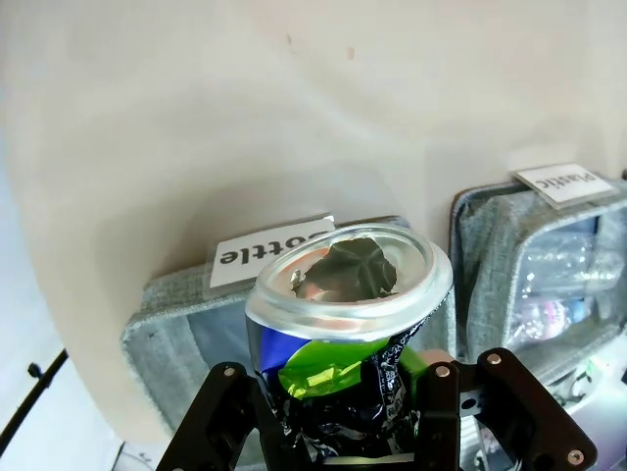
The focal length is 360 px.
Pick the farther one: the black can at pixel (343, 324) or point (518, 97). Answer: point (518, 97)
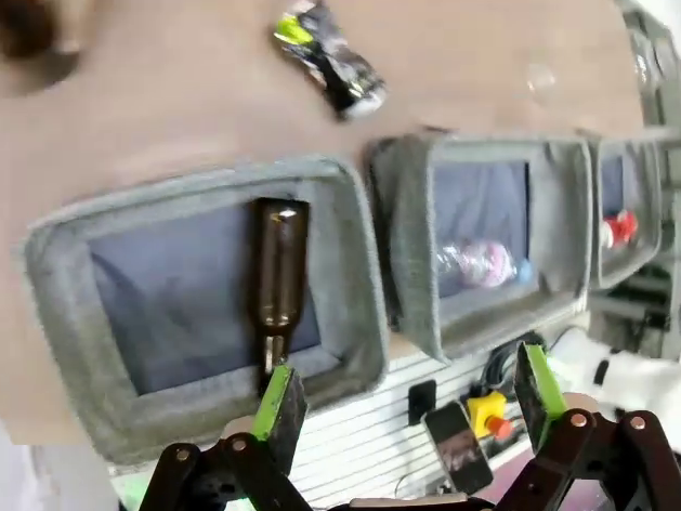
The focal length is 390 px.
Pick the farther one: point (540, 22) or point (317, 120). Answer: point (540, 22)
